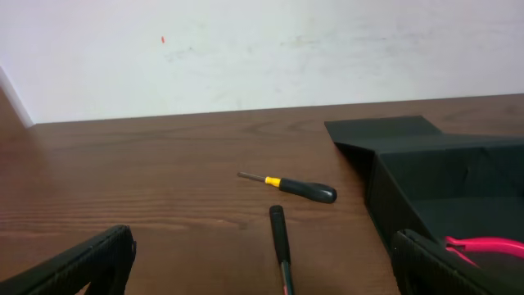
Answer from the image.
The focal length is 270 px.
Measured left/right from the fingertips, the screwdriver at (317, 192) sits 6.9 cm right.
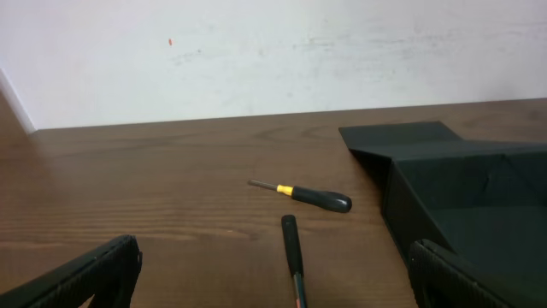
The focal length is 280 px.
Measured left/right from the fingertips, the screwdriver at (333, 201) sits 7.1 cm right.
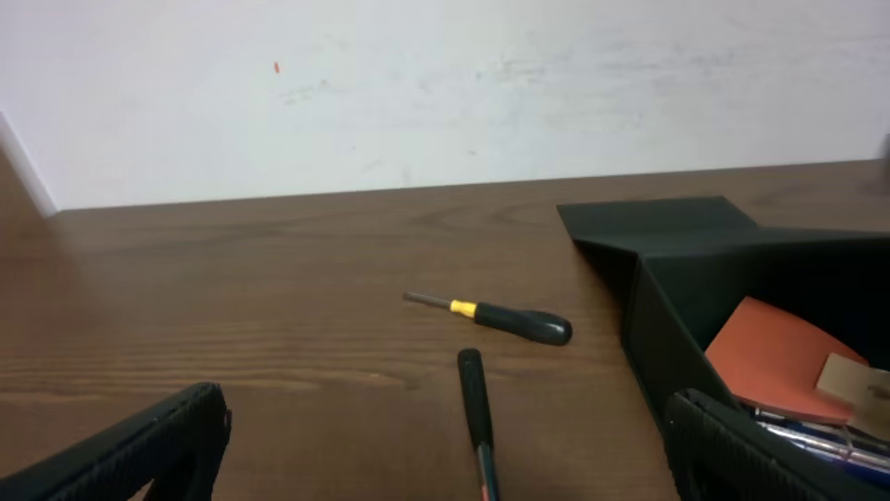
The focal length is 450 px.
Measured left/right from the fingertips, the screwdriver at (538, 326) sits 6.9 cm right.
